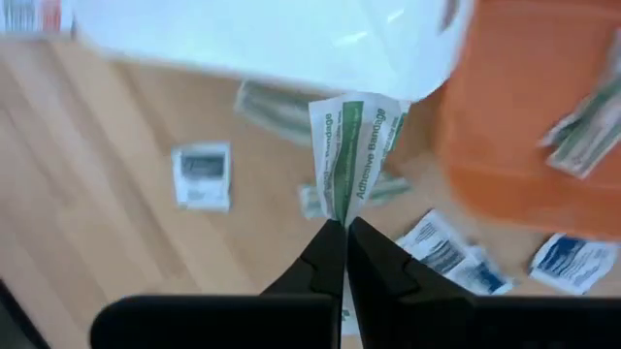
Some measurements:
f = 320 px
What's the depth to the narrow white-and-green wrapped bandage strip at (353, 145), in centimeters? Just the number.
10.7
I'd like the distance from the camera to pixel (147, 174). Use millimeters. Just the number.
262
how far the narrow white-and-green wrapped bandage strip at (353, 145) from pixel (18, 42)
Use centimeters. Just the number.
30.6
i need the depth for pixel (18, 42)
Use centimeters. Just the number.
25.2
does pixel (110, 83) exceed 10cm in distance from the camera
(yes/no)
Yes.
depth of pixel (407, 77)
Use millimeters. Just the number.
167
